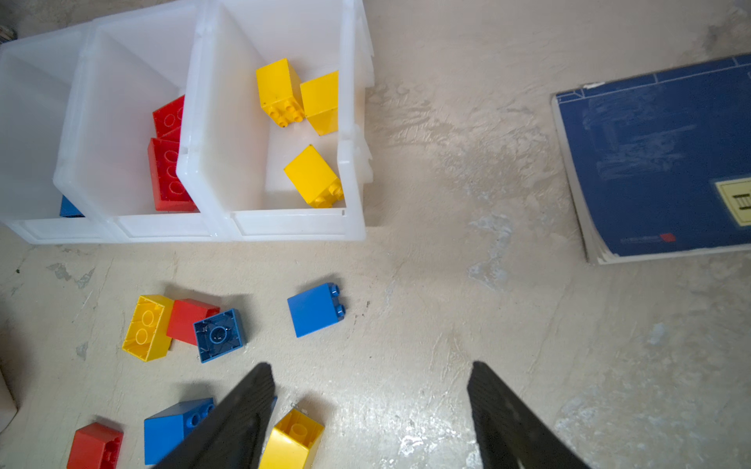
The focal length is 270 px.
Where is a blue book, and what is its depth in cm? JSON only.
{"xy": [655, 132], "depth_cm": 19.1}
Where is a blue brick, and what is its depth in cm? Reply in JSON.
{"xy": [317, 310], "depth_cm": 21.9}
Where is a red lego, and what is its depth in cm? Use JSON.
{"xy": [95, 450], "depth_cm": 24.2}
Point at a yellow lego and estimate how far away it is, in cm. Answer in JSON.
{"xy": [147, 342], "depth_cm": 24.4}
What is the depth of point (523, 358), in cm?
19.7
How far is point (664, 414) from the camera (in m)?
0.17
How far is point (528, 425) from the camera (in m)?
0.07
